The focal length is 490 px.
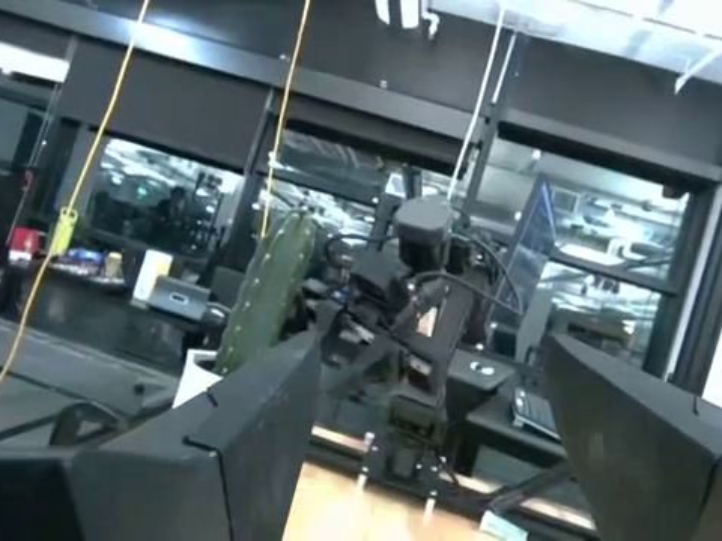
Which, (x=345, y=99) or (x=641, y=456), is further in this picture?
(x=345, y=99)

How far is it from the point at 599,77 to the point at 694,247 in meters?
1.457

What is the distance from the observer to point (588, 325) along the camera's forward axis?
348.1 centimetres

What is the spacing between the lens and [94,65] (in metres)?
3.670

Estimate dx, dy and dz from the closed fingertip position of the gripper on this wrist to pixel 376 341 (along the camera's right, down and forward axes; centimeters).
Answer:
(0.0, 5.2, 38.3)

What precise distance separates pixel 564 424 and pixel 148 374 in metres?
3.947

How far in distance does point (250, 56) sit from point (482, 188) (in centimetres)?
196.7

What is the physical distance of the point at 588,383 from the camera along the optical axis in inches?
3.24

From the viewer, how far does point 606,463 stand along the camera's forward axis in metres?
0.077

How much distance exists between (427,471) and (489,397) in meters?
0.546

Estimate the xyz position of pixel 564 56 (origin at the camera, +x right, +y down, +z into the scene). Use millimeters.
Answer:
(1539, -1615, 3573)

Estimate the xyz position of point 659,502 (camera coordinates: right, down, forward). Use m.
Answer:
(0.041, 0.032, 0.064)

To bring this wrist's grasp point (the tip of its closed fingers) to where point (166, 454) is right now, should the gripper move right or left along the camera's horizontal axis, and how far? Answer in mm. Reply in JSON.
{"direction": "left", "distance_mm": 40}

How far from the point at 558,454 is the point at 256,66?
343.6cm

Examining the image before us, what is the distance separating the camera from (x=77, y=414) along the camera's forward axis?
648 millimetres

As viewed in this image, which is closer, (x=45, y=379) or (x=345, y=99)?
(x=45, y=379)

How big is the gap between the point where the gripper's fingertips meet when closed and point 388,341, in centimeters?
37.8

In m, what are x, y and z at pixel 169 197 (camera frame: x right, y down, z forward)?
(-1.374, -0.525, 3.597)

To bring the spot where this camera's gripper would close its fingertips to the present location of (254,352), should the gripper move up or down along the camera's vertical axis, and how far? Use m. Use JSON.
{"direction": "down", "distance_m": 0.081}

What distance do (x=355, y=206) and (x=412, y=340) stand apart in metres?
3.206

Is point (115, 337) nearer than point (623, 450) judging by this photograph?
No

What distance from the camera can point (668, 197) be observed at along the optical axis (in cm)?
349.1

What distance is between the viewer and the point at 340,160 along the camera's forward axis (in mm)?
3663

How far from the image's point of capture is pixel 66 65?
3.670 meters

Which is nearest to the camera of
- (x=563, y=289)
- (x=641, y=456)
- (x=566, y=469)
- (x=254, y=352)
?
(x=641, y=456)

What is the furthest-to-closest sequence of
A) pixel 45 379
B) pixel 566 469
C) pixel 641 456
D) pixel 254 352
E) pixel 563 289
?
pixel 563 289 → pixel 45 379 → pixel 566 469 → pixel 254 352 → pixel 641 456

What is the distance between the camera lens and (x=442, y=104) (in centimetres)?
360.1
